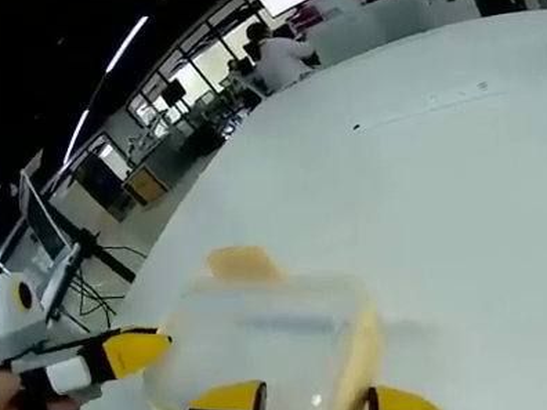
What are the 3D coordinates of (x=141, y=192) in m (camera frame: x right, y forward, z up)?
(-2.218, 4.530, 0.260)

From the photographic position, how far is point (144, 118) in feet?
17.48

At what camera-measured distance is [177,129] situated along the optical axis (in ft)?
15.31

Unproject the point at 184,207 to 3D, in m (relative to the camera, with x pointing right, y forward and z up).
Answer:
(-0.221, 0.697, -0.003)

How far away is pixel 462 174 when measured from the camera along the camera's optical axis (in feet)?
0.74

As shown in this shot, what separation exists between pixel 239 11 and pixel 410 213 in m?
5.21

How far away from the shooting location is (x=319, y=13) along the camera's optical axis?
2.28 metres

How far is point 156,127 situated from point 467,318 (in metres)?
5.20

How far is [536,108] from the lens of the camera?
21.1cm

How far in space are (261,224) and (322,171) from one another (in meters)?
0.11

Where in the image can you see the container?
(263,348)

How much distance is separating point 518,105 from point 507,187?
146mm

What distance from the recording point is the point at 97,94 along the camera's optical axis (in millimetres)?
4329

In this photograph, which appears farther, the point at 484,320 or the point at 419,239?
the point at 419,239

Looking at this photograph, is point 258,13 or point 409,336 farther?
point 258,13

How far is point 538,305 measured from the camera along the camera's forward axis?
0.11 metres

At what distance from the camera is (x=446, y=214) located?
0.21m

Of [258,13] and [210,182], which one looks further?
[258,13]
